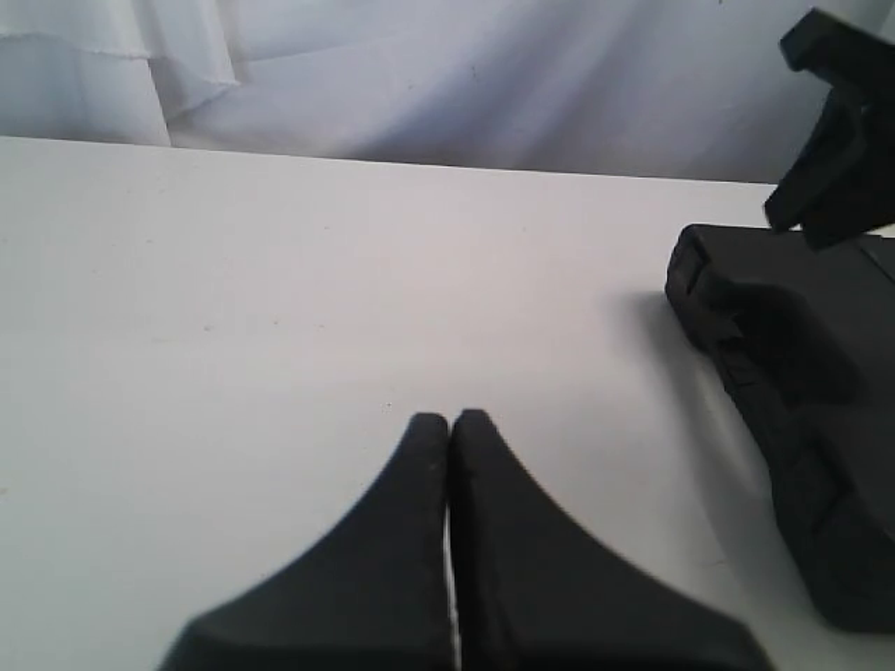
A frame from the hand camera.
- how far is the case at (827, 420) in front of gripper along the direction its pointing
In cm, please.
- About 17.2 centimetres
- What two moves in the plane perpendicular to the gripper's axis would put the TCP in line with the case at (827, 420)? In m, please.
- 0.169 metres to the right, 0.085 metres down
